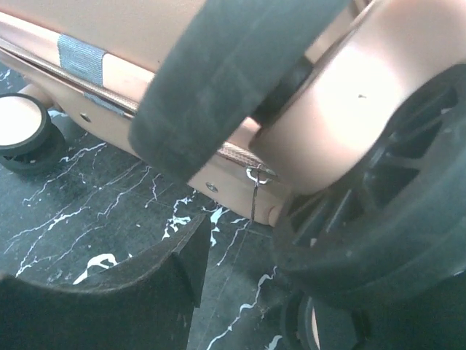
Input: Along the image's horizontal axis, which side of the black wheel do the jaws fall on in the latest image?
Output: right
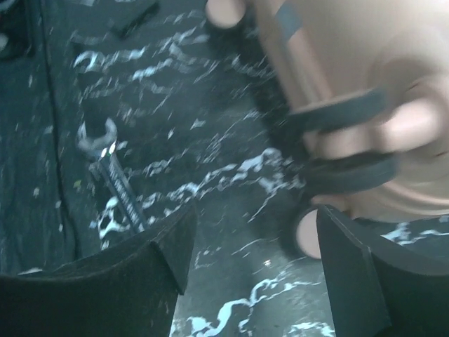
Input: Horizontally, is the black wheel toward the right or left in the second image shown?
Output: right
